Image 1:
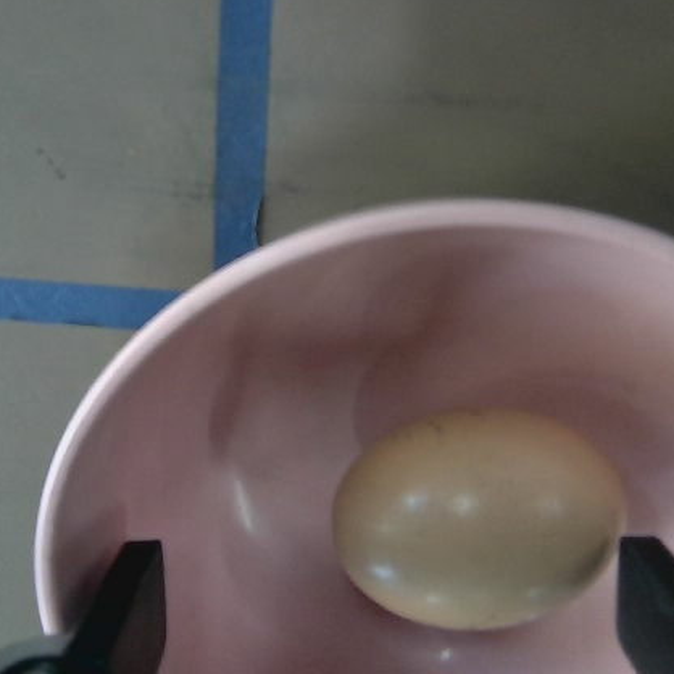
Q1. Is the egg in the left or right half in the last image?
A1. Right.

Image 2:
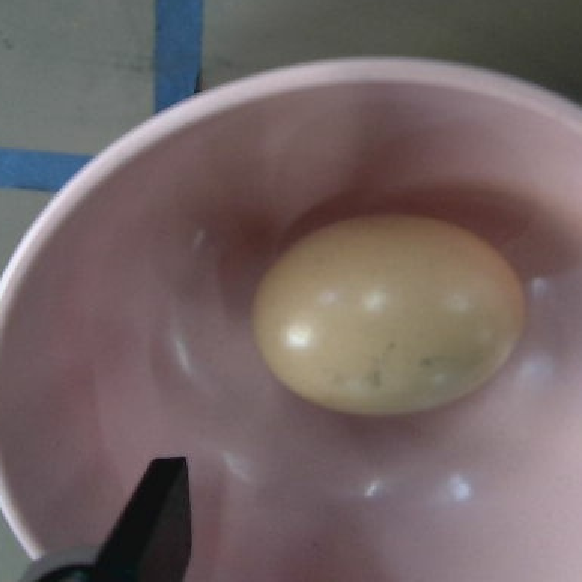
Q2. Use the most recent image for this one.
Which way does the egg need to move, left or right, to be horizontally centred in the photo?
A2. Left.

